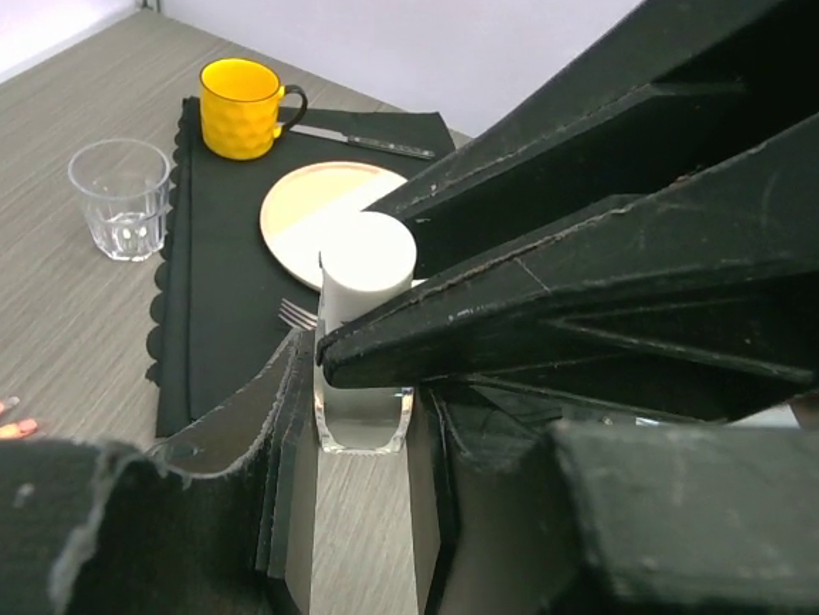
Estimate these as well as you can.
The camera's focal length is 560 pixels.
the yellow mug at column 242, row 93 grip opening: 11.1 centimeters
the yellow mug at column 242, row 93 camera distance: 64.3 centimeters
